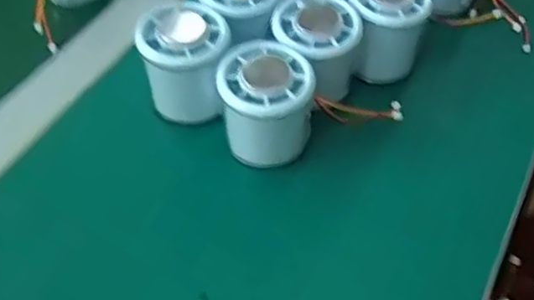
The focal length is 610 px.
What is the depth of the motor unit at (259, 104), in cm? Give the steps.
Endpoints: (264, 39), (264, 168)
True size ≈ 8.0 cm
Size in pixels = 168 − 39 = 129 px
Distance from the camera = focal length × true size ÷ size in pixels = 610 × 8.0 ÷ 129 = 37.8 cm
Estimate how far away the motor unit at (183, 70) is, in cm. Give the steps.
Endpoints: (183, 1), (183, 124)
True size ≈ 8.1 cm
Size in pixels = 124 − 1 = 123 px
Distance from the camera = focal length × true size ÷ size in pixels = 610 × 8.1 ÷ 123 = 40.2 cm
